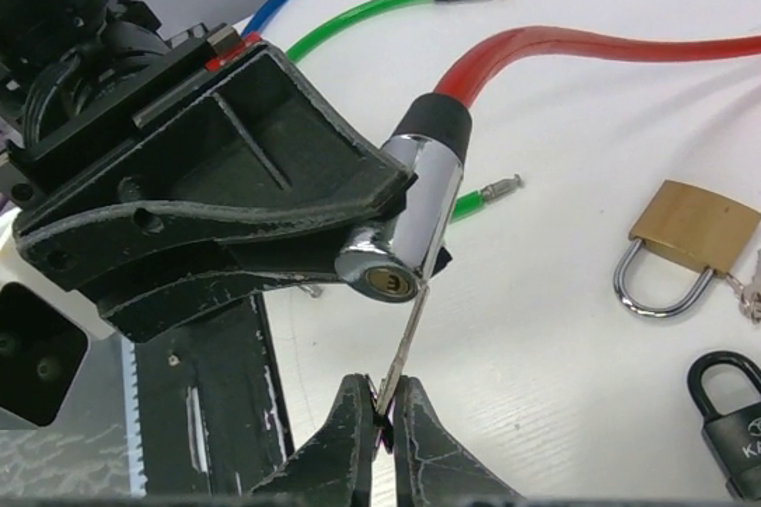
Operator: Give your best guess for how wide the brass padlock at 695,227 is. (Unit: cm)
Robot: around 6.0cm
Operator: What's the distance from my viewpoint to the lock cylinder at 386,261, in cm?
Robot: around 14.7cm
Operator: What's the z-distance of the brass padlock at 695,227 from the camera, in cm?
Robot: around 39.7cm
